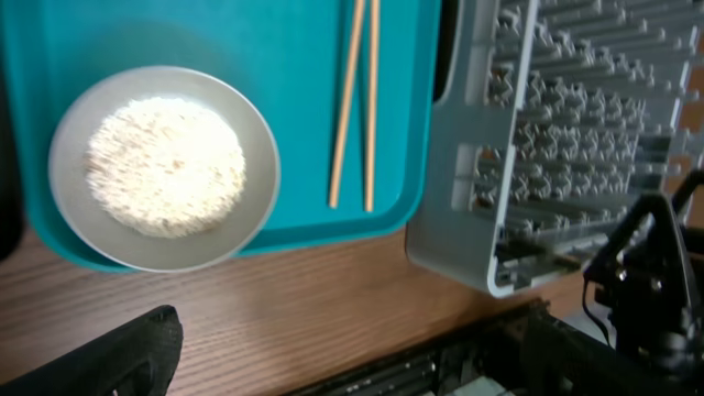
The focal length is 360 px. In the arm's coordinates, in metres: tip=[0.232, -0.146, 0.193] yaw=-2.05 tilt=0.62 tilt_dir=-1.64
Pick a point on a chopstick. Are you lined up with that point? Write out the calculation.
Chopstick: pixel (355, 37)
Where the gripper would land if lowered vertically: (207, 197)
Gap right in the image ≈ 0.119 m
Gap up in the image ≈ 0.115 m
Image right, in the arm's axes = (cos(yaw), sin(yaw)) = (cos(-2.05), sin(-2.05)) = (-0.461, -0.887)
Image up, in the arm's axes = (-sin(yaw), cos(yaw)) = (0.887, -0.461)
Move = gap right × image right + gap up × image up = 0.119 × (-0.461, -0.887) + 0.115 × (0.887, -0.461) = (0.047, -0.159) m
Target = tip + move = (0.232, -0.146) + (0.047, -0.159) = (0.279, -0.305) m
Distance to move = √(0.047² + (-0.159)²) = 0.166 m
Lined up (within 0.02 m)? 0.166 ≥ 0.02, so no
